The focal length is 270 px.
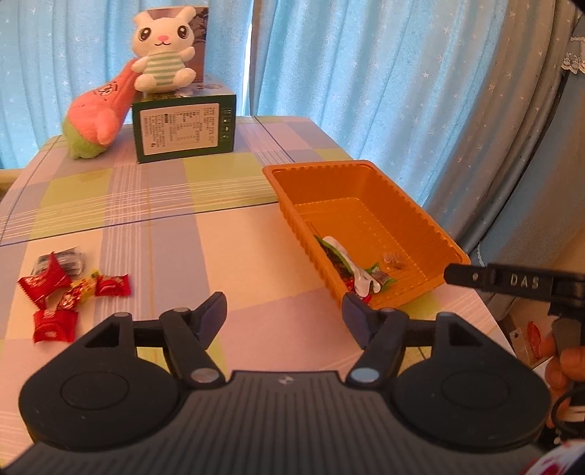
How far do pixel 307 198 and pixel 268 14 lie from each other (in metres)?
0.539

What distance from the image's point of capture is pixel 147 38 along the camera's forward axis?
0.357 metres

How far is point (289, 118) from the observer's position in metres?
0.755

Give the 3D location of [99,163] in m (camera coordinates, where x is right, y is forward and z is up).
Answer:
(-0.384, 0.459, 0.141)

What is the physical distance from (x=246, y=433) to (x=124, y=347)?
0.048 metres

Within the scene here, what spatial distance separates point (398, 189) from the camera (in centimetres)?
42.2

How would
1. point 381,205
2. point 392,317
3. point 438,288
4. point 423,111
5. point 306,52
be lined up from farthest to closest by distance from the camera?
1. point 423,111
2. point 306,52
3. point 381,205
4. point 438,288
5. point 392,317

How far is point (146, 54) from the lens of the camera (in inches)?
14.95

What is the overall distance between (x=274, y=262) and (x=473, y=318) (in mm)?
311

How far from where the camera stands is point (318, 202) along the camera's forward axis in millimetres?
462

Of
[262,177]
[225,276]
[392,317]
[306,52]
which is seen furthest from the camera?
[306,52]

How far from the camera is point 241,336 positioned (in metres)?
0.273

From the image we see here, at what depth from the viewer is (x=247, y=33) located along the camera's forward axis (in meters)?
0.586

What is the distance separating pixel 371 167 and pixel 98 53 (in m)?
0.846

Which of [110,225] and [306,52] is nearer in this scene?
[110,225]

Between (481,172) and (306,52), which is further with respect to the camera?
(481,172)

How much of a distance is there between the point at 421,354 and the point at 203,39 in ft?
2.234

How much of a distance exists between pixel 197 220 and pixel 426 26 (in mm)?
907

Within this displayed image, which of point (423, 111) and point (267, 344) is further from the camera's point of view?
point (423, 111)

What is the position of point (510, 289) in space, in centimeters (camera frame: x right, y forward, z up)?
(15.1, 13.5, -3.9)

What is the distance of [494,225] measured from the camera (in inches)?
39.81

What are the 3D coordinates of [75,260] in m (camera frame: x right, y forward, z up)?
(-0.267, 0.272, -0.037)

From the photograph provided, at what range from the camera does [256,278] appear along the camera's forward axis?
33.2 centimetres
